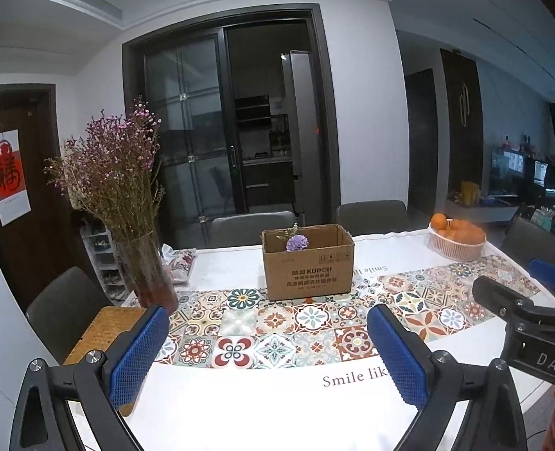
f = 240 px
> Quick one: depth of the purple pompom flower at pixel 296,242, in cm? Answer in a sentence.
The estimated depth of the purple pompom flower at pixel 296,242 from the camera is 63.9 cm.
> The brown cardboard box at pixel 309,269 and the floral pouch at pixel 181,259: which is further from the camera? Answer in a sentence.
Ranking the brown cardboard box at pixel 309,269 and the floral pouch at pixel 181,259 by depth, the farther comes out as the floral pouch.
> Could you estimate how much farther pixel 290,176 is from the camera than pixel 91,109, in cm? Answer in a sentence.
The additional distance from the camera to pixel 290,176, beyond pixel 91,109, is 218.8 cm.
> Can you tell how far pixel 463,271 is from the camera, in cm? Answer in a sentence.
The camera's distance to pixel 463,271 comes out to 63.2 cm.
